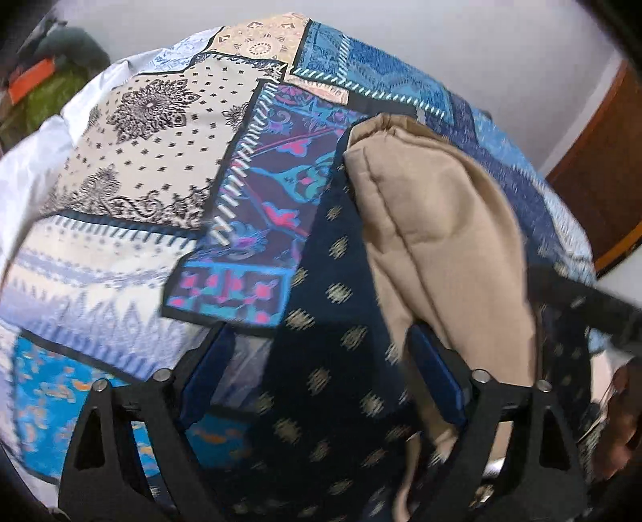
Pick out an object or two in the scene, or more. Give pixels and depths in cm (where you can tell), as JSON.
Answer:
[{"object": "dark navy garment", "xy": [321, 402], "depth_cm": 9.3}, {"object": "brown wooden door", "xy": [602, 169]}, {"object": "patchwork bedspread", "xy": [153, 133], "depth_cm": 17.1}]

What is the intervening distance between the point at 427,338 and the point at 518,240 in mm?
81

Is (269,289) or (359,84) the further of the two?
(359,84)

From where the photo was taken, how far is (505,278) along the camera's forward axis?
93 millimetres

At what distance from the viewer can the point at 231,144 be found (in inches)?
7.65

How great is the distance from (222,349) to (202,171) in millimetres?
147

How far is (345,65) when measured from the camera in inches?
10.81

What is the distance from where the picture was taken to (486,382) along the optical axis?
0.205 feet

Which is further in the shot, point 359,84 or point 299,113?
point 359,84

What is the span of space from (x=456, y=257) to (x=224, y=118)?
233 millimetres

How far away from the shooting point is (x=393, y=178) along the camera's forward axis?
118 millimetres

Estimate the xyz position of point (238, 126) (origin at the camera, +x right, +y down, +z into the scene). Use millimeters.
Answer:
(-80, -128, 204)

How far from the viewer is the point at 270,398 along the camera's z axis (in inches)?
3.82

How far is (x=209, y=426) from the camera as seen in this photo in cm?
9.3

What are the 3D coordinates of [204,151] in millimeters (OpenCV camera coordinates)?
(-102, -93, 181)

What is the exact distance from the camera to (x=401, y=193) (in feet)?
0.383

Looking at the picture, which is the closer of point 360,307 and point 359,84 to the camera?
point 360,307

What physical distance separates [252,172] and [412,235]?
142 millimetres
